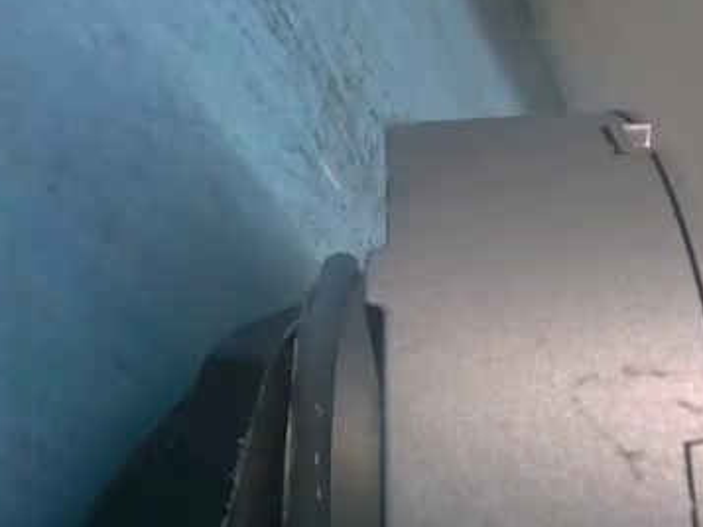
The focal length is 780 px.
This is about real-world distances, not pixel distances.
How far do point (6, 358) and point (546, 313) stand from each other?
0.055 metres

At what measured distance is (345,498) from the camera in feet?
0.231

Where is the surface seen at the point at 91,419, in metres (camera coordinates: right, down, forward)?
(-0.029, 0.018, 0.090)

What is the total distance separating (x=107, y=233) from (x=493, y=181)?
50 millimetres

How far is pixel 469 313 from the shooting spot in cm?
6.8

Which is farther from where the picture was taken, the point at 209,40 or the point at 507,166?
the point at 209,40

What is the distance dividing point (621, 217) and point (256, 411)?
0.040 metres

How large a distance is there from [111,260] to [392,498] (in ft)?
0.176

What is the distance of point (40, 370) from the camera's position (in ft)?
0.282

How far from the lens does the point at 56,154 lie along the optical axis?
0.318 ft

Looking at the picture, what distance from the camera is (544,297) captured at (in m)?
0.068

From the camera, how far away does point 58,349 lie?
8.8cm

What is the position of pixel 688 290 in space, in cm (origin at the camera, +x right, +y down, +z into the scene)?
(3.1, 0.2, 6.8)

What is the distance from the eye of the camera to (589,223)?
74 mm

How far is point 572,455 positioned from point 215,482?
0.097ft

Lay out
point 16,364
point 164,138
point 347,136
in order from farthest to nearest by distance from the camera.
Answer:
1. point 347,136
2. point 164,138
3. point 16,364

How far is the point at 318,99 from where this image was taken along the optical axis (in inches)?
7.30

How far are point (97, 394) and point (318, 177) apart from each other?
92 mm

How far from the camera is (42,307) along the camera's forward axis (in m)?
0.087

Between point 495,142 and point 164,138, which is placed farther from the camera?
point 164,138

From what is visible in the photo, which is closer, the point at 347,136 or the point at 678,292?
the point at 678,292

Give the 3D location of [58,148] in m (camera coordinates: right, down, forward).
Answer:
(-0.036, -0.014, 0.098)

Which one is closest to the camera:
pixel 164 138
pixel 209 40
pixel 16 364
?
pixel 16 364
